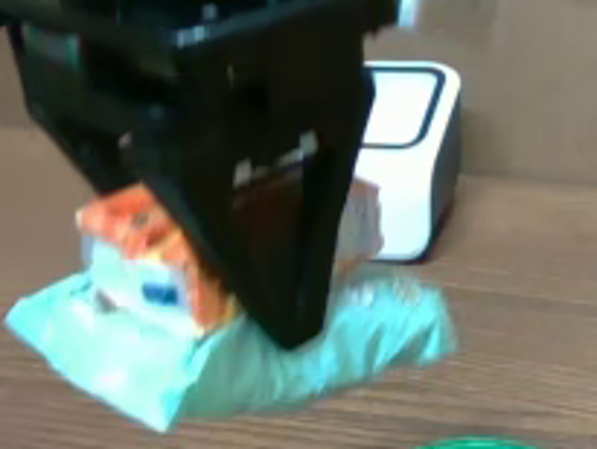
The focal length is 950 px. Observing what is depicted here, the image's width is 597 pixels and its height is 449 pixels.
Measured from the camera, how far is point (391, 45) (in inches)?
26.64

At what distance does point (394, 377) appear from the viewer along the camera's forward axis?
17.94 inches

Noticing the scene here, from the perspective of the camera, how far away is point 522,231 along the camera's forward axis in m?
0.581

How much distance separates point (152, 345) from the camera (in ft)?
0.892

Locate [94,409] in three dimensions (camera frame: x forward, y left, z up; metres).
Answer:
(0.467, 0.093, -0.087)

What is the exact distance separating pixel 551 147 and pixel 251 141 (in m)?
0.445

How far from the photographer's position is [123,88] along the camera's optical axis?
23.6 centimetres

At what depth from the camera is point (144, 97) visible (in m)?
0.232

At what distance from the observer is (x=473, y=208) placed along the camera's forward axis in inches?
24.50

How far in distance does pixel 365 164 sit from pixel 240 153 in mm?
323

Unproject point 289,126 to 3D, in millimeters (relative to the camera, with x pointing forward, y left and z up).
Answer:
(244, 1, 25)

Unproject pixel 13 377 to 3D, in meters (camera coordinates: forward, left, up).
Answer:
(0.506, 0.140, -0.077)

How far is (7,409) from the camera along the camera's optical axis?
0.478 metres

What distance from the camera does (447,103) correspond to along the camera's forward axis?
579 millimetres
